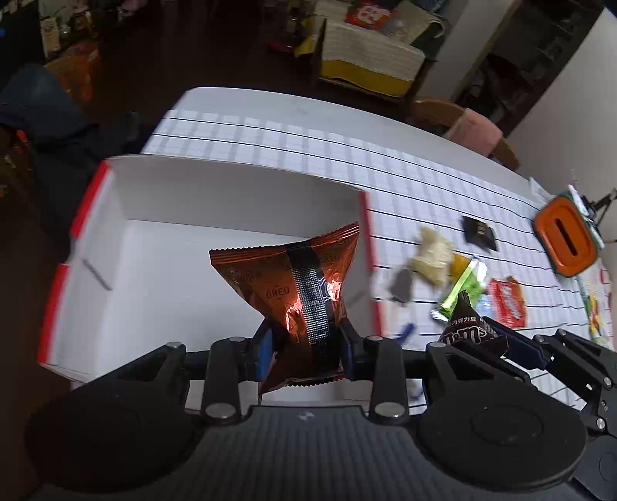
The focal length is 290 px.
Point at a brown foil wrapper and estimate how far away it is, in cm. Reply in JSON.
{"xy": [466, 324], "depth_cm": 15.9}
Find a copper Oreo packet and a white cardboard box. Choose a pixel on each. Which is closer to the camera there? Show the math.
Copper Oreo packet: pixel (292, 282), depth ≈ 13.9 cm
White cardboard box: pixel (138, 284), depth ≈ 28.8 cm
Compare the depths: 13.9 < 28.8
Closer to the camera: copper Oreo packet
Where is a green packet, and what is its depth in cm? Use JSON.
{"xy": [472, 280], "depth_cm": 36.8}
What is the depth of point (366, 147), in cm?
50.0
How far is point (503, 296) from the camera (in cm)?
38.0
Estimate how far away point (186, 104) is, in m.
0.443
